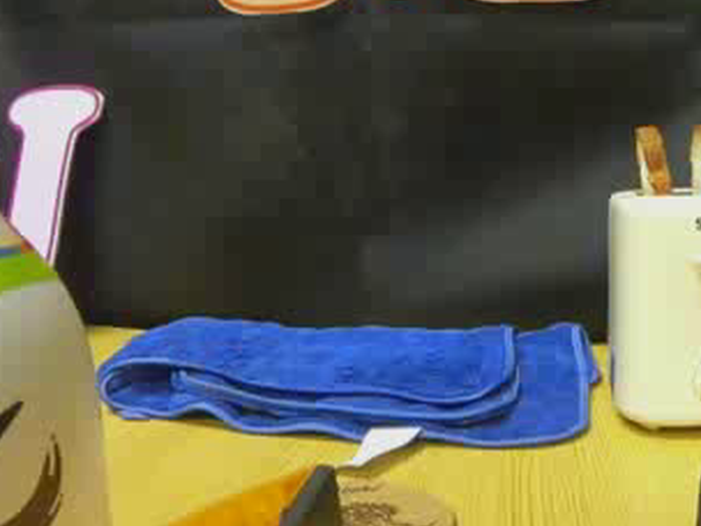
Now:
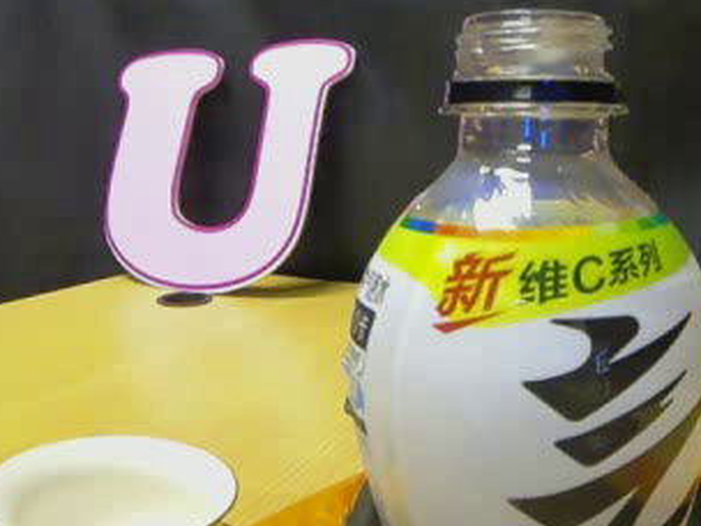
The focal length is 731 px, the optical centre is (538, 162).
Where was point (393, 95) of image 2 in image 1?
[136, 141]
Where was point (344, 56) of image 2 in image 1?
[92, 102]
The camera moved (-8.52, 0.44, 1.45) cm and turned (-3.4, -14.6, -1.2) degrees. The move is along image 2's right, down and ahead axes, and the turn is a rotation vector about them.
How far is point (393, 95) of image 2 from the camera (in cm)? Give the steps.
In image 1: (136, 141)
Lens distortion: too large to triangulate
Depth ≈ 76.3 cm
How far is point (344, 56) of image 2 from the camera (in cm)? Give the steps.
In image 1: (92, 102)
Lens distortion: too large to triangulate
Depth ≈ 76.6 cm
